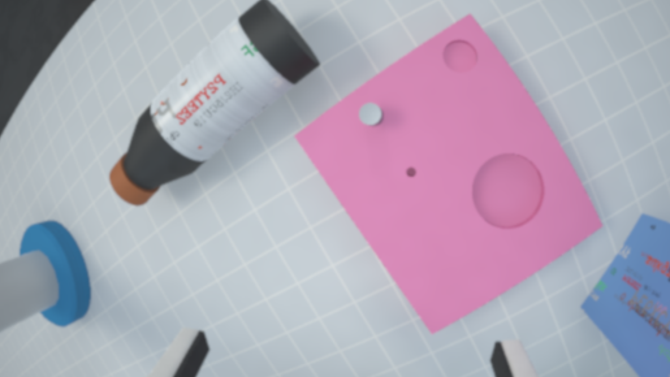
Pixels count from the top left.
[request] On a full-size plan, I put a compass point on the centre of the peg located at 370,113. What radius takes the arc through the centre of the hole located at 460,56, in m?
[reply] 0.048
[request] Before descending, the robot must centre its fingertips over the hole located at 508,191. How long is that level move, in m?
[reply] 0.084
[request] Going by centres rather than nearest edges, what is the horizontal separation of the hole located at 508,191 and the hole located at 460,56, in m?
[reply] 0.065
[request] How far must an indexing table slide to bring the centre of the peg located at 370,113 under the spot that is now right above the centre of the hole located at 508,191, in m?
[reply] 0.070
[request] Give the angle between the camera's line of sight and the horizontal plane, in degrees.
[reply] 75
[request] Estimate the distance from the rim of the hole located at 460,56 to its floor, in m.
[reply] 0.003
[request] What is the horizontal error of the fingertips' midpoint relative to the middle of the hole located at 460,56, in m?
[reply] 0.122
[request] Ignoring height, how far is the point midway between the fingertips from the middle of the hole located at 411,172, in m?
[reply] 0.064
